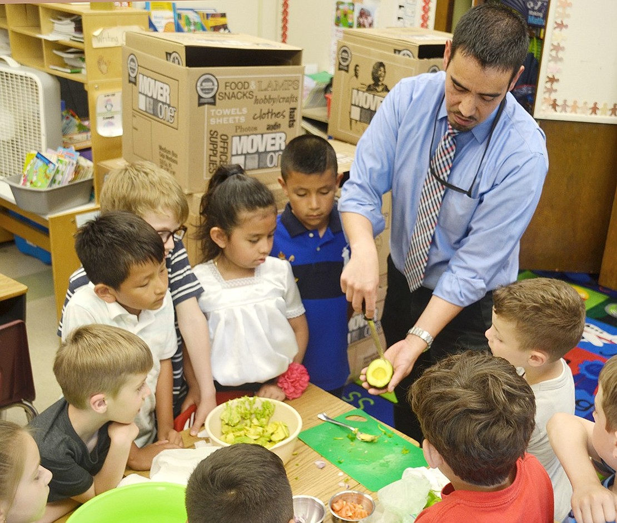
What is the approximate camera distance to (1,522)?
119 cm

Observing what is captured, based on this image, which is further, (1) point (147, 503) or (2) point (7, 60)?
(2) point (7, 60)

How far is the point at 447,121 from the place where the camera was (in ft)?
6.78

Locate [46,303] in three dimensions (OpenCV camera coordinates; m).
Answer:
(-1.59, 0.25, 4.14)

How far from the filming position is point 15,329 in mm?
2250

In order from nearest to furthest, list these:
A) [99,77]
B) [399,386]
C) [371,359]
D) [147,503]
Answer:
1. [147,503]
2. [399,386]
3. [371,359]
4. [99,77]

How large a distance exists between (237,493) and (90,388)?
0.56 meters

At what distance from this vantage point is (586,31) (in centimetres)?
420

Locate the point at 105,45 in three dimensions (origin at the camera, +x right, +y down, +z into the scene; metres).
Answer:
(-1.16, -1.23, 3.89)

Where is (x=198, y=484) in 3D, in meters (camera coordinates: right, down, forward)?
(-0.18, 0.37, 1.14)

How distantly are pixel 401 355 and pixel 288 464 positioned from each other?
0.43 metres

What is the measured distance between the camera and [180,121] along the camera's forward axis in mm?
2529

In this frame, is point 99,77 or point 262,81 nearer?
point 262,81

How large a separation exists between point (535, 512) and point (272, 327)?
995mm

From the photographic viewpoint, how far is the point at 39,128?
12.8ft

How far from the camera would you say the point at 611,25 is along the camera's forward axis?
13.6 feet

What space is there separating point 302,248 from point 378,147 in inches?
17.6

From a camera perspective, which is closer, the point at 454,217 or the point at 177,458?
the point at 177,458

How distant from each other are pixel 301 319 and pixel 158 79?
3.62ft

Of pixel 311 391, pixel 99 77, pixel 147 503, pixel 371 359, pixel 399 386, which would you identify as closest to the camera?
pixel 147 503

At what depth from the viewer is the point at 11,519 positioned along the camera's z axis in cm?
128

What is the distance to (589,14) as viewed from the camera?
4148 millimetres

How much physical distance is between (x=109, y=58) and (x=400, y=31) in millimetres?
1755
